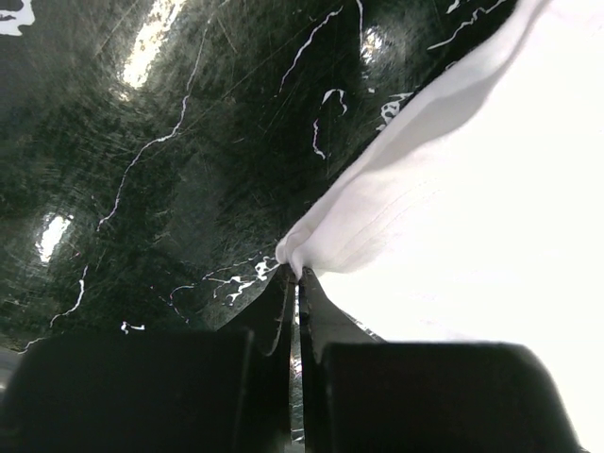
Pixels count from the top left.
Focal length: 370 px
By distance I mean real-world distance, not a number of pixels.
dist point 69,41 to point 486,66?
114 mm
Say the depth of point 69,41.
97 mm
Could you work out the distance between point 390,187 and point 183,368?
107 mm
Estimate the distance from the camera to point 486,66.
101 mm
In terms of depth, which comes first from the camera: point 390,187 or point 430,42?
point 430,42
Who's farther from the camera here, point 409,217 or point 183,368?
point 409,217
Taking depth into account, what's the distance between point 430,42 and point 409,217?
59 mm
